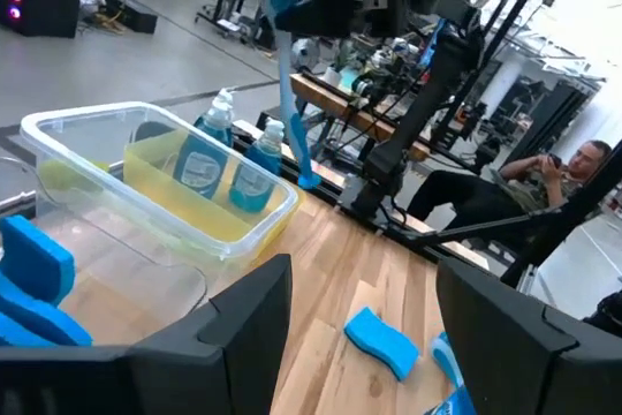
What is the maximum extent of the blue sponge @ [374, 338]?
4.1 inches
Between the blue-liquid bottle @ [251, 188] and the blue sponge @ [374, 338], how far is it?
10.7 inches
The blue sponge @ [374, 338] is how far from the camera?
20.9 inches
